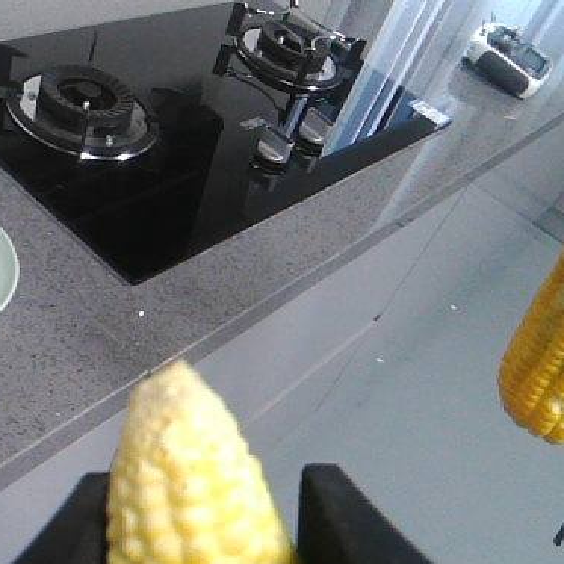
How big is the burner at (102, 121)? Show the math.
Physical span ≈ 16.1 cm
Edges: (24, 83), (151, 146)
Span in pixels = √((151 - 24)² + (146 - 83)²) = 142 px
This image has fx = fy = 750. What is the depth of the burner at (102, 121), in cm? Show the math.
Depth = focal length · physical span / span in pixels = 750 · 16.1 / 142 = 85.0 cm
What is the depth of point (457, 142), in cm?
115.4
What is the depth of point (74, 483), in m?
0.71
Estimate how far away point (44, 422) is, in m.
0.58
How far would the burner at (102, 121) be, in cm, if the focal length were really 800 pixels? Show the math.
Depth = focal length · physical span / span in pixels = 800 · 16.1 / 142 = 90.7 cm
